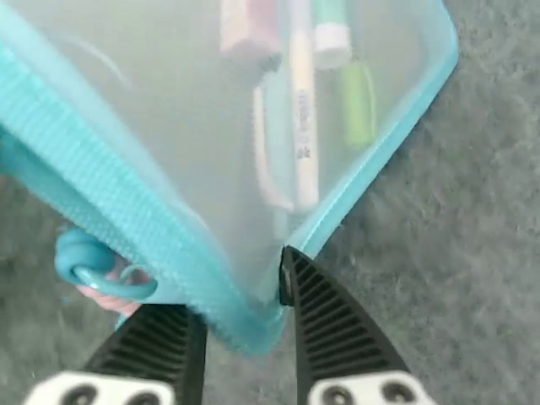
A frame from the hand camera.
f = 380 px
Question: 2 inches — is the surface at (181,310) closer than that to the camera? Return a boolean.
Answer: False

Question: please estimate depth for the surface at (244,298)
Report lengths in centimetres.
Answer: Around 11.9 centimetres.

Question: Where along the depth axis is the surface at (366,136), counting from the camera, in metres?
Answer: Around 0.196 metres.

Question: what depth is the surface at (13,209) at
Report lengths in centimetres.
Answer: Around 17.6 centimetres.

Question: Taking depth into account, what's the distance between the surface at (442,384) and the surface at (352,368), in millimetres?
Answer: Around 150 millimetres.

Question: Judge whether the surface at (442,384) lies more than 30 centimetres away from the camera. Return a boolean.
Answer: False

